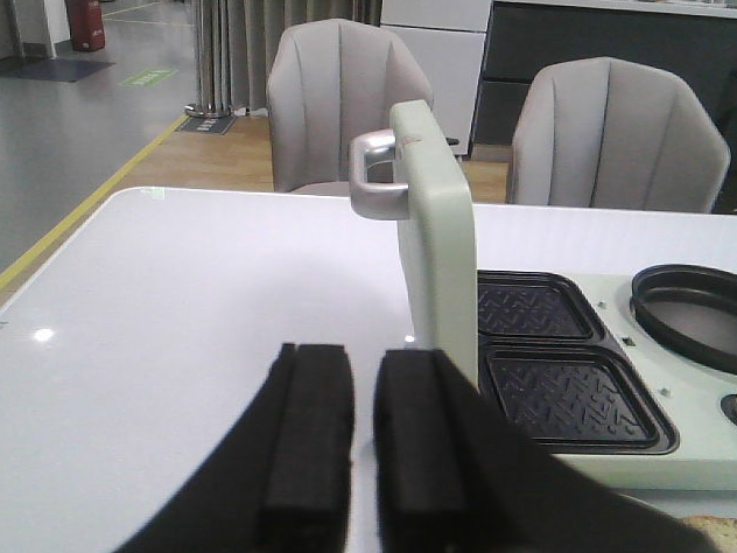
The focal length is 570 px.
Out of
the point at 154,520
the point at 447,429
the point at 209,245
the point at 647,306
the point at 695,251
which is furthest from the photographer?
the point at 695,251

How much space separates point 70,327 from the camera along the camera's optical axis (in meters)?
0.586

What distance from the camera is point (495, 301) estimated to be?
57.1cm

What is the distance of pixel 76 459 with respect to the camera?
44.7 centimetres

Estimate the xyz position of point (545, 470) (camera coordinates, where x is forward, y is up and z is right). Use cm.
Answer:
(7.7, -2.6, 2.3)

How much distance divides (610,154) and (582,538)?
1447mm

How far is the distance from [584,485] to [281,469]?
0.129 ft

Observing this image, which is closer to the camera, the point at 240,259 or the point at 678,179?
the point at 240,259

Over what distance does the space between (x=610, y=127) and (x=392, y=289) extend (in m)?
0.935

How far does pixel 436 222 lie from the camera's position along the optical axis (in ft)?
1.030

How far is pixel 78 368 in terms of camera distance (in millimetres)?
534

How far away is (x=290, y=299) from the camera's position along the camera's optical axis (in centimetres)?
65.5

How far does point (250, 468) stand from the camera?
0.078 meters

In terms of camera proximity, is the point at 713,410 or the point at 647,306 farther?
the point at 647,306

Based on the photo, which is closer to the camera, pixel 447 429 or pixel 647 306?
pixel 447 429

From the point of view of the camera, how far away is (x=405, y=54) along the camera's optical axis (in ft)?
5.428

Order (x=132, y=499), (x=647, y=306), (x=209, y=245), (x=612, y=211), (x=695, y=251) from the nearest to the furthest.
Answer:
(x=132, y=499), (x=647, y=306), (x=209, y=245), (x=695, y=251), (x=612, y=211)

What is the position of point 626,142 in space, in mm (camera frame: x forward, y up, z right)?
(1343, 315, 608)

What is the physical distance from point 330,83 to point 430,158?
139.7 cm

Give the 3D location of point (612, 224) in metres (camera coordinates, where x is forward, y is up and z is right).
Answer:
(0.890, 0.081, 0.379)

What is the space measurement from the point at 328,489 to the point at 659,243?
2.900 feet

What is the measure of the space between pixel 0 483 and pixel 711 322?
0.623 meters

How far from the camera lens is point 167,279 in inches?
26.55
